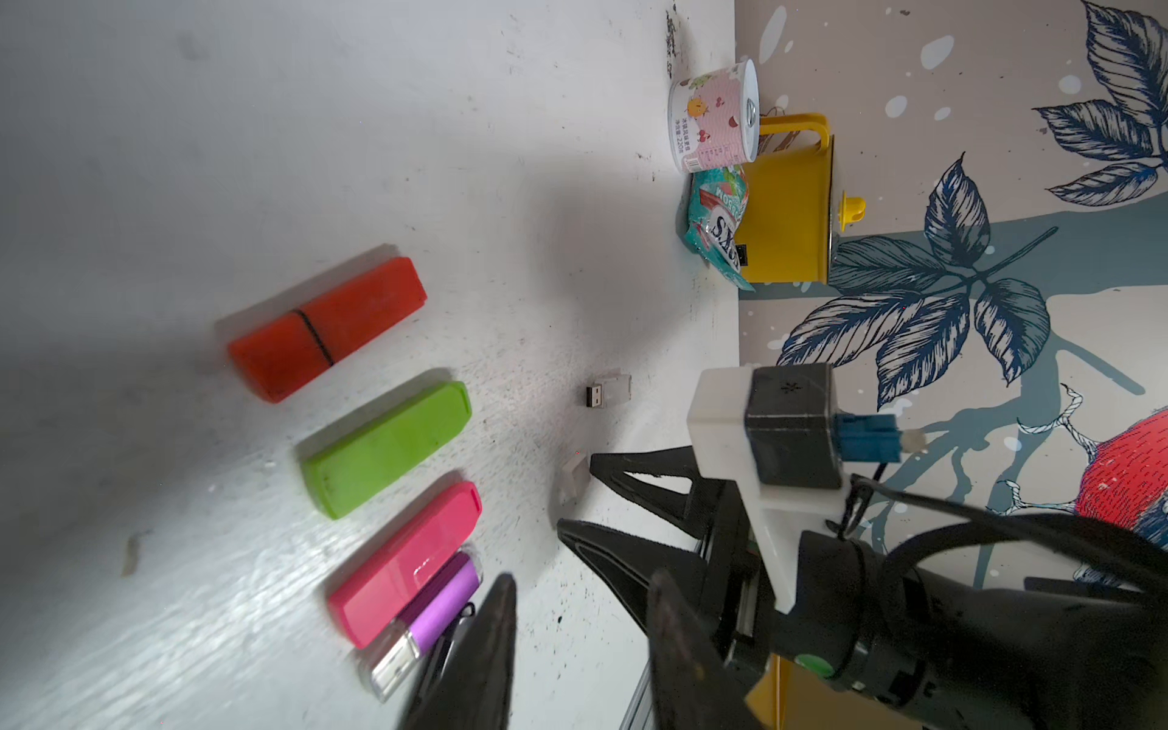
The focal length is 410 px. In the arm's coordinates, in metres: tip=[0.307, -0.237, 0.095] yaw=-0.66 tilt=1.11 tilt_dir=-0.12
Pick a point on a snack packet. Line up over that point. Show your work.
Snack packet: at (719, 193)
Where the gripper would land: (372, 523)
Offset right in the picture ≈ 0.334 m
Offset up in the picture ≈ 0.205 m
Picture right, in the arm's axes = (cos(yaw), sin(yaw)) = (cos(-0.66), sin(-0.66)) = (0.790, -0.613)
Picture up, in the arm's axes = (-sin(yaw), cos(yaw)) = (0.613, 0.790)
Move = offset right × picture right + offset up × picture up = 0.334 × (0.790, -0.613) + 0.205 × (0.613, 0.790) = (0.390, -0.043) m
New position = tip + move = (0.307, -0.237) + (0.390, -0.043) = (0.697, -0.280) m
Length of the move = √(0.390² + (-0.043)²) = 0.392 m
Lined up before moving (within 0.02 m)? 0.392 ≥ 0.02, so no
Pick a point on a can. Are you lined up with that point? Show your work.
Can: at (712, 100)
Where the gripper would land: (372, 523)
Offset right in the picture ≈ 0.261 m
Offset up in the picture ≈ 0.251 m
Picture right, in the arm's axes = (cos(yaw), sin(yaw)) = (cos(-0.66), sin(-0.66)) = (0.790, -0.613)
Picture up, in the arm's axes = (-sin(yaw), cos(yaw)) = (0.613, 0.790)
Move = offset right × picture right + offset up × picture up = 0.261 × (0.790, -0.613) + 0.251 × (0.613, 0.790) = (0.360, 0.038) m
New position = tip + move = (0.307, -0.237) + (0.360, 0.038) = (0.667, -0.199) m
Length of the move = √(0.360² + 0.038²) = 0.362 m
Lined up (within 0.02 m)? 0.362 ≥ 0.02, so no
